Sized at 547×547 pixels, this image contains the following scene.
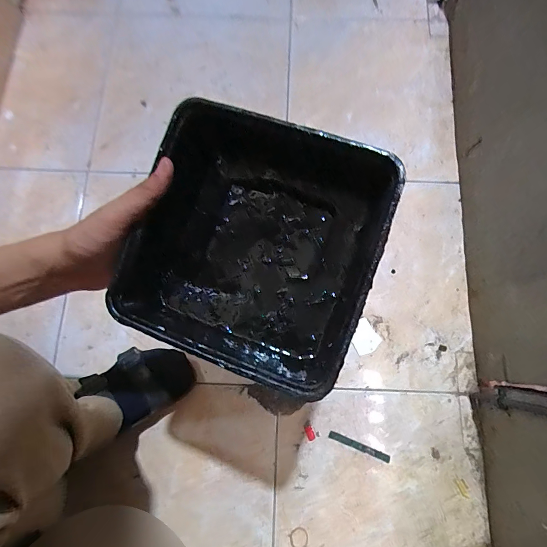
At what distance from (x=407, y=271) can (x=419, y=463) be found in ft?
1.09

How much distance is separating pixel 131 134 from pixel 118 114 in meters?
0.06

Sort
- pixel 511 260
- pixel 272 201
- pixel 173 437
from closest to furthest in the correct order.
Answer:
pixel 272 201
pixel 511 260
pixel 173 437

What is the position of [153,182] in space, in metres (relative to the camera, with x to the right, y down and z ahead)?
(-0.095, -0.072, 0.270)

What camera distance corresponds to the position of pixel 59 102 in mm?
760

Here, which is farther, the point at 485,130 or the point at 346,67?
the point at 346,67

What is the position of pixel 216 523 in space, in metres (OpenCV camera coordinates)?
(-0.094, 0.410, 0.558)

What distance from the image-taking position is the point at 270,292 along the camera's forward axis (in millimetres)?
330

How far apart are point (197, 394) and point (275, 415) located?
5.51 inches

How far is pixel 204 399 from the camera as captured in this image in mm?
596

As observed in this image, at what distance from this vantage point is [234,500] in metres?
0.56

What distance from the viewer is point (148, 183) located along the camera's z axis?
0.27 m

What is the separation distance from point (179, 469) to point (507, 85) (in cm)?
85.3

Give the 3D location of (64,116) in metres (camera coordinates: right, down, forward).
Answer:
(-0.461, -0.346, 0.749)

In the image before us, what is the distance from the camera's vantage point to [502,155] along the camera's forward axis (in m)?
0.57

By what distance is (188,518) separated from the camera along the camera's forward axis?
559mm

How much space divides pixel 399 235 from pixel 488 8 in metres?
0.46

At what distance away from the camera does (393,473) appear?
0.57 metres

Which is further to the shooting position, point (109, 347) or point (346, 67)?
point (346, 67)

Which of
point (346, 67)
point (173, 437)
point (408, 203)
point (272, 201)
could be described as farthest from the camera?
point (346, 67)

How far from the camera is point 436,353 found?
24.15 inches

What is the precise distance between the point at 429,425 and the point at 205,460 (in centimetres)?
38.7

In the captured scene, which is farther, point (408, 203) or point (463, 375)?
point (408, 203)
